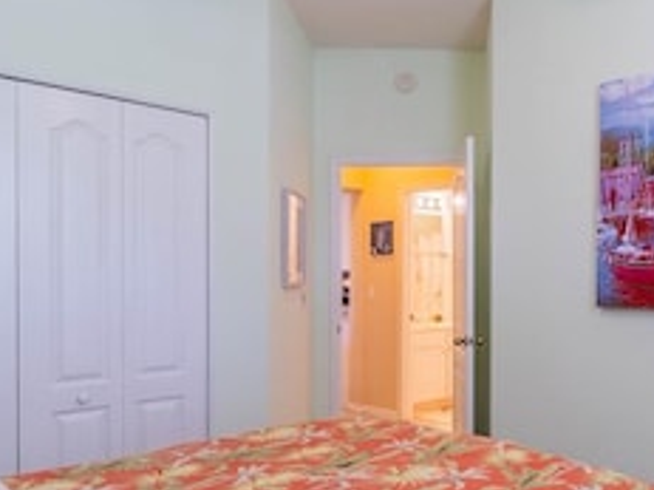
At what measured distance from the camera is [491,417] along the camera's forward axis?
335 cm

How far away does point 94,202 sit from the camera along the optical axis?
2920 mm

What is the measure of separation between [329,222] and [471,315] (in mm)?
1303

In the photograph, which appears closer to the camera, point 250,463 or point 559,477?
point 559,477

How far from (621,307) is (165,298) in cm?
200

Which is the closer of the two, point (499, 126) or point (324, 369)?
point (499, 126)

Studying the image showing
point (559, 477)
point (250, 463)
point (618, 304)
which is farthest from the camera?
point (618, 304)

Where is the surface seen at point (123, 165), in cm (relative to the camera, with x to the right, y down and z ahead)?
(-78, -31, 297)

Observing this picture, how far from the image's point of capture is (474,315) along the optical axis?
3635 mm

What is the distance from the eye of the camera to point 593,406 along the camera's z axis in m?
2.78

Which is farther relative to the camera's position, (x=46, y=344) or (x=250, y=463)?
(x=46, y=344)

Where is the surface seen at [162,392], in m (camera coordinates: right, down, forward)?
(-0.66, 0.65, 3.04)

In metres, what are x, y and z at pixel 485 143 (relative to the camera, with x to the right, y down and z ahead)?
(1.06, -0.64, 4.07)

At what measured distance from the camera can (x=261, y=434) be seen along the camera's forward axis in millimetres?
2124

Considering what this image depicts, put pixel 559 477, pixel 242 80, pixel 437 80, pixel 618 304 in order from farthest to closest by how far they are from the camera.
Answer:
pixel 437 80
pixel 242 80
pixel 618 304
pixel 559 477

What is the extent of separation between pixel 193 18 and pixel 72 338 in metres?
1.47

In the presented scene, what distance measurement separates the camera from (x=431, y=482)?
156 cm

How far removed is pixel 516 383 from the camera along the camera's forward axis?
317cm

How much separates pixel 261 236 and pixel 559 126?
5.05ft

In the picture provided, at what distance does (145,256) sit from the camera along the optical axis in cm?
303

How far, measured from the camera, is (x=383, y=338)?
5.79m

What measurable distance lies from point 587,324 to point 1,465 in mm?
2411

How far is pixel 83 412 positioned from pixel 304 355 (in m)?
1.55
